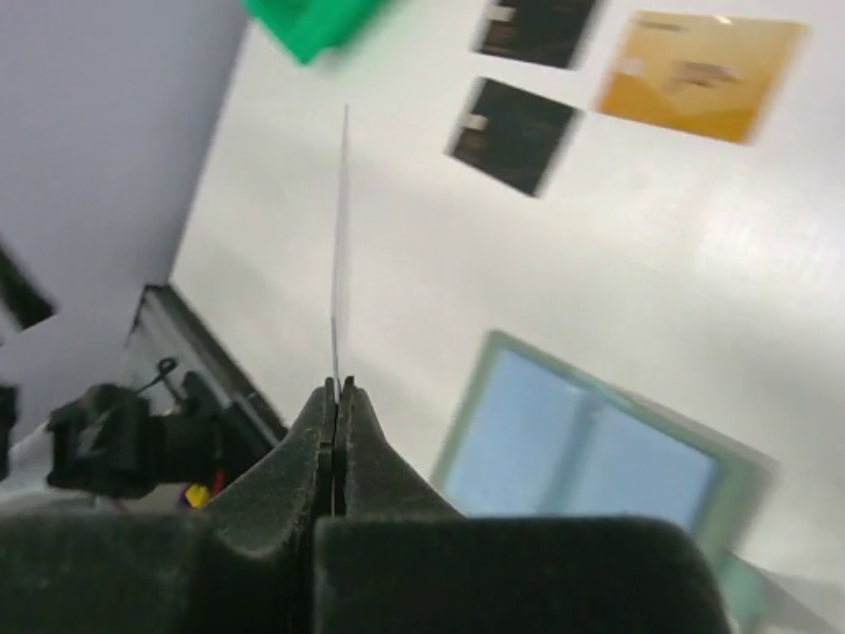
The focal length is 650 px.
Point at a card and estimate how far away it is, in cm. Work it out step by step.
Pixel: (698, 74)
Opposite edges: (688, 132), (713, 17)
Apparent size = √((713 - 688)² + (132 - 17)²) = 118 px
Physical size ≈ 5.5 cm
Distance = focal length × physical size / apparent size = 650 × 5.5 / 118 = 30.3 cm
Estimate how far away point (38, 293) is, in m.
0.328
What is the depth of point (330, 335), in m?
0.500
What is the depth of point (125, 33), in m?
0.681
